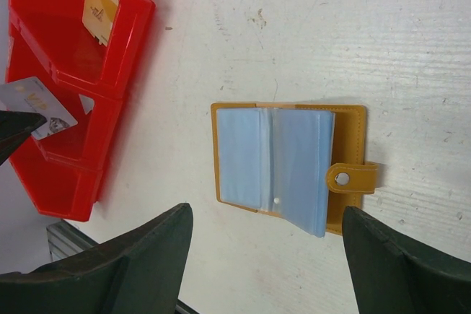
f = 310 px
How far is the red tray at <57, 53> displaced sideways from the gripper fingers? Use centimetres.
24 cm left
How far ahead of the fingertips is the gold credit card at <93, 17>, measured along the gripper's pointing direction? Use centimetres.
34 cm
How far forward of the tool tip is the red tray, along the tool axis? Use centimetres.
25 cm
